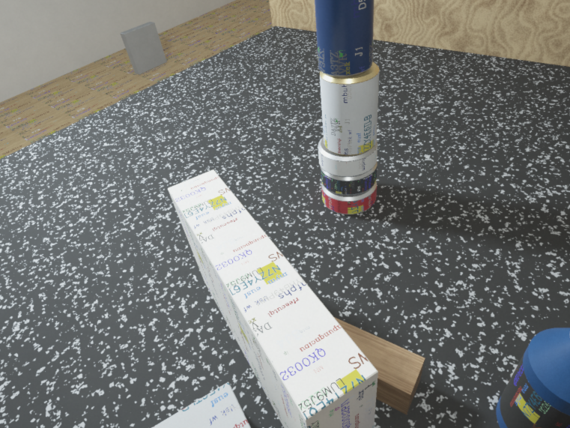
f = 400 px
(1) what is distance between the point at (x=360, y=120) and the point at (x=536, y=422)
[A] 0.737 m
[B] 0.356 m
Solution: [B]
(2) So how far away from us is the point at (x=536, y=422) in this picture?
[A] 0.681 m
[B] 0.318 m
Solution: [B]
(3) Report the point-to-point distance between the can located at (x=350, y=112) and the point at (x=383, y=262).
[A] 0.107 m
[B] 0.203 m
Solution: [B]
